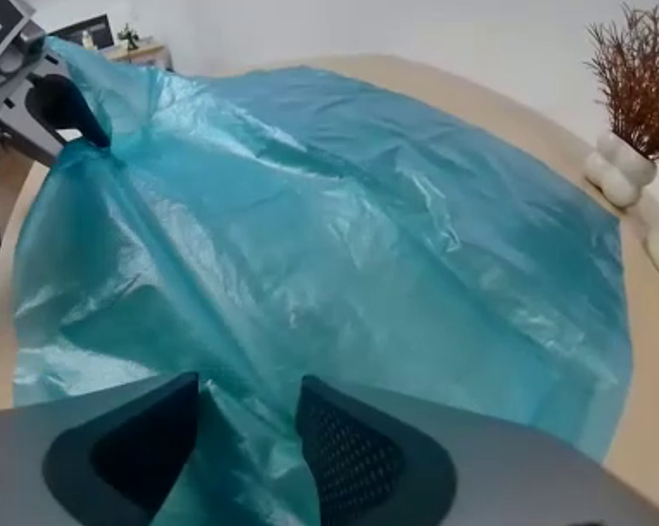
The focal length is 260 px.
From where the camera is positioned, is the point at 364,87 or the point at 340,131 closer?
the point at 340,131

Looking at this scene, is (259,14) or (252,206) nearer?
(252,206)

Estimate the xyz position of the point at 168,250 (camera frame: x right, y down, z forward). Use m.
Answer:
(-0.088, -0.006, 0.125)

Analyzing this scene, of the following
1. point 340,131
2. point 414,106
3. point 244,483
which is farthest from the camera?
point 414,106

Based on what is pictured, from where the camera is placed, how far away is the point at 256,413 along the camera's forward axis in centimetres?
10.0

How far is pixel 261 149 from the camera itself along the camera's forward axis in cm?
20.0

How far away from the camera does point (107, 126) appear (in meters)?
0.18

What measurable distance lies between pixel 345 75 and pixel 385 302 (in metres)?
0.52

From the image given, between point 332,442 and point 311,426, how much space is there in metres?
0.01

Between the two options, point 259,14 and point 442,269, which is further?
point 259,14

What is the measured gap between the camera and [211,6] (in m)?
1.39

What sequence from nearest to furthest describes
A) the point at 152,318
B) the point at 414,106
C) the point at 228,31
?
the point at 152,318 → the point at 414,106 → the point at 228,31

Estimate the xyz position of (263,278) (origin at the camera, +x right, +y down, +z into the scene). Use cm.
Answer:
(-3.6, 0.9, 14.0)

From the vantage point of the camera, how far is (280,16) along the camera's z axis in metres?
1.03

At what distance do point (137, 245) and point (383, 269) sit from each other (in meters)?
0.15

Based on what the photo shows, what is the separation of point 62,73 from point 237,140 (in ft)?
0.62

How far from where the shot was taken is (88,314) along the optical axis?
0.10 m

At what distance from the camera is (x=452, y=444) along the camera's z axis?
0.172 ft

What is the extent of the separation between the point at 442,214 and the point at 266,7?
65.72 inches

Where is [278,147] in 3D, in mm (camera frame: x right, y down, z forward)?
(-40, -98, 205)

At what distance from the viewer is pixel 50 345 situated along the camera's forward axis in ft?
0.28

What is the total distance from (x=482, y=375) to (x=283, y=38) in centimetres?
160.7

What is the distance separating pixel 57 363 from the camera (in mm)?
82
